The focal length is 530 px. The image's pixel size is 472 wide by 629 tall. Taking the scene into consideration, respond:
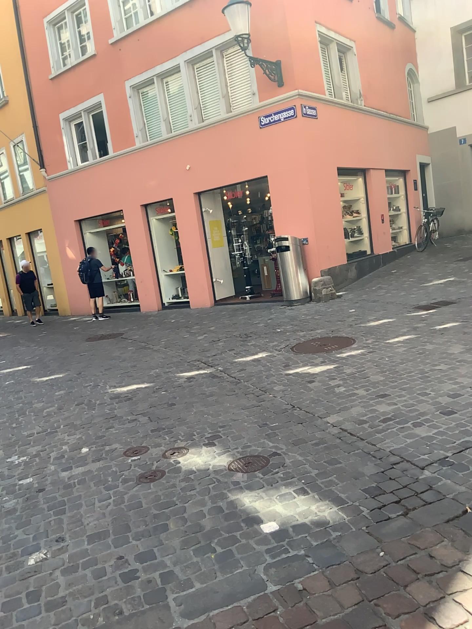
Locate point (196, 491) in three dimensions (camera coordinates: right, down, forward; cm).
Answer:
(-22, 97, 285)

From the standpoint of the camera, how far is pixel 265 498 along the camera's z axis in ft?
8.79

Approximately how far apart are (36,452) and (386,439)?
8.18 ft

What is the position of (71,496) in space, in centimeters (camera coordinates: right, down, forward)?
(-96, 106, 304)

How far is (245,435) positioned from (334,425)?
1.99 ft

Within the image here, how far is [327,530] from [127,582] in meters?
0.88

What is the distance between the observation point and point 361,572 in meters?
2.02

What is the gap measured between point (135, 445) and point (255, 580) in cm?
182

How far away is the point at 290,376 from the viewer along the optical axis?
491cm

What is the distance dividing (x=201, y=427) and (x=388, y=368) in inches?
71.1

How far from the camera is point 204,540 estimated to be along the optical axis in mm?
2377

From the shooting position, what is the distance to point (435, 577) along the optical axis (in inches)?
76.6

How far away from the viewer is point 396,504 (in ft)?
8.14

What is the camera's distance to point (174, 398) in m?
4.78

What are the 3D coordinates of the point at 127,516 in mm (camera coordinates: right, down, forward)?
(-560, 1045, 2697)

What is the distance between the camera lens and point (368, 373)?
461 cm

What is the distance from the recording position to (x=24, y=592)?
2.22 metres
